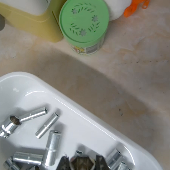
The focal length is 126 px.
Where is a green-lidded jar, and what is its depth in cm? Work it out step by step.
Location: (85, 18)
Edges: (59, 16), (106, 29)
Apparent span = √((106 − 59)² + (29 − 16)²) = 49 px
Real span ≈ 6.4 cm
Depth = focal length × real span ÷ apparent span = 126 × 6.4 ÷ 49 = 16.5 cm
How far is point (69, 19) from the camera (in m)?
0.16
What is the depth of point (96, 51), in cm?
21.2
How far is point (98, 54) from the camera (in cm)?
21.2
